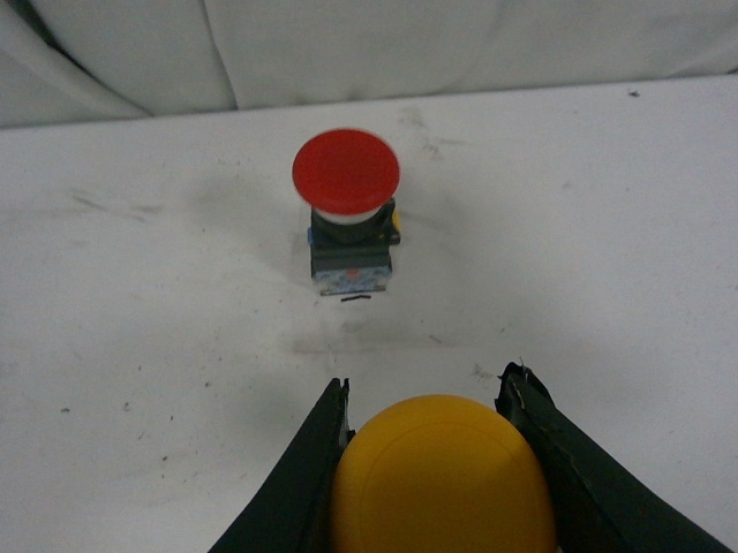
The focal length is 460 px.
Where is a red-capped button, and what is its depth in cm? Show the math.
Position in the image: (344, 167)
Edge pixels: (293, 172), (399, 172)
Span in the image = 399 − 293 = 106 px
Physical span ≈ 3.8 cm
Distance = focal length × physical span ÷ span in the image = 460 × 3.8 ÷ 106 = 16.5 cm
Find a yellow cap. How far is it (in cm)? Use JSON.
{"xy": [439, 477], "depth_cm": 7.4}
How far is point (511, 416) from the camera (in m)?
0.095
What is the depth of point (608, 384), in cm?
20.6
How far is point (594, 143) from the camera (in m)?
0.273
